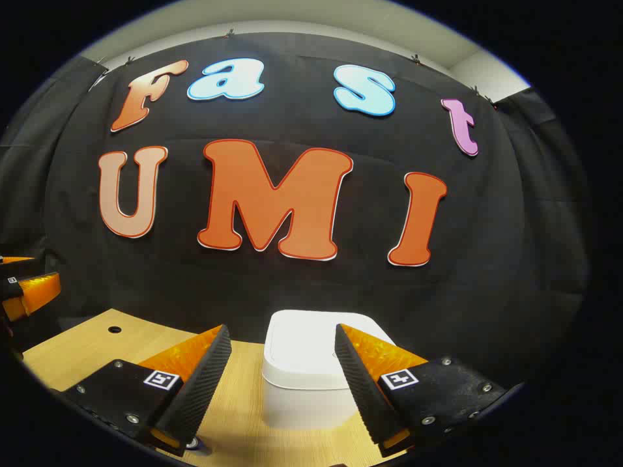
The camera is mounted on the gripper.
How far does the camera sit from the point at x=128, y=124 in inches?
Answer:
about 14.1 inches
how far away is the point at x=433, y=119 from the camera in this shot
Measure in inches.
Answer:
about 21.1 inches
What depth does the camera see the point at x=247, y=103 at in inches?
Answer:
about 16.9 inches
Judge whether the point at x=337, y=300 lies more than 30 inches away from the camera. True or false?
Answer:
false
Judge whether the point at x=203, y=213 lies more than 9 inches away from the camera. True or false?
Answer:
true
